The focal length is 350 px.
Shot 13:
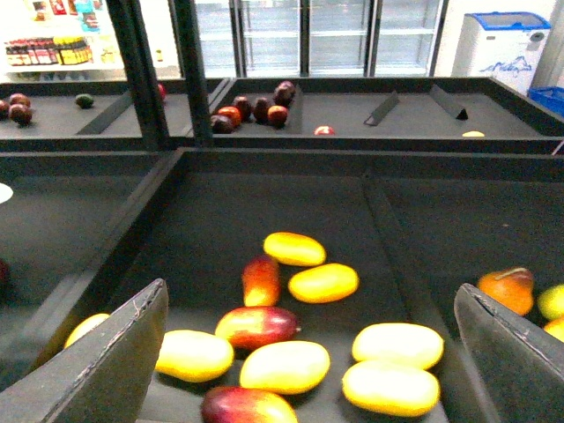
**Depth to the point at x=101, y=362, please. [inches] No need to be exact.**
3 inches

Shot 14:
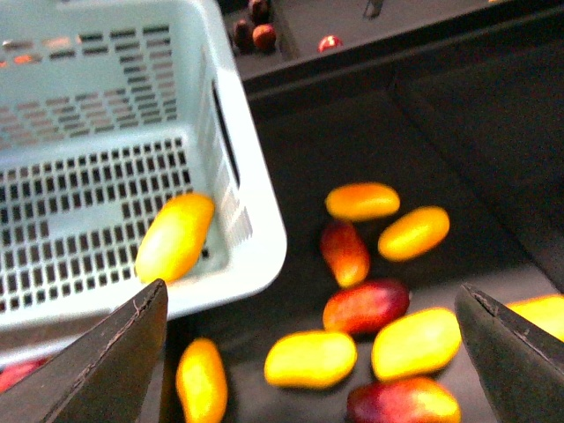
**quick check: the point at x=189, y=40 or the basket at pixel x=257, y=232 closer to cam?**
the basket at pixel x=257, y=232

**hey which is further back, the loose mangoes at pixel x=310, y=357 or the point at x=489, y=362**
the loose mangoes at pixel x=310, y=357

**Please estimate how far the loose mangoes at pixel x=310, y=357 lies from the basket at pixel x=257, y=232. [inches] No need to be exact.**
8 inches

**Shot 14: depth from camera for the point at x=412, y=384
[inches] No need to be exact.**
14 inches

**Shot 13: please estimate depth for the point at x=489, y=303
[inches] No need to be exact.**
3 inches

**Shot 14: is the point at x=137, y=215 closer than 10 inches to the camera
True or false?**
false

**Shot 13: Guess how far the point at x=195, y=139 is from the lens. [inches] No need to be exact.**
39 inches

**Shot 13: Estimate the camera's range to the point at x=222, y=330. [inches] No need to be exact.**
19 inches

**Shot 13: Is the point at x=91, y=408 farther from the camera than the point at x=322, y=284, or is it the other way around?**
the point at x=322, y=284

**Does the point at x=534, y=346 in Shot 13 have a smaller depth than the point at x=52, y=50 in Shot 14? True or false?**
true

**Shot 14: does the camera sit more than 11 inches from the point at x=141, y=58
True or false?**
true

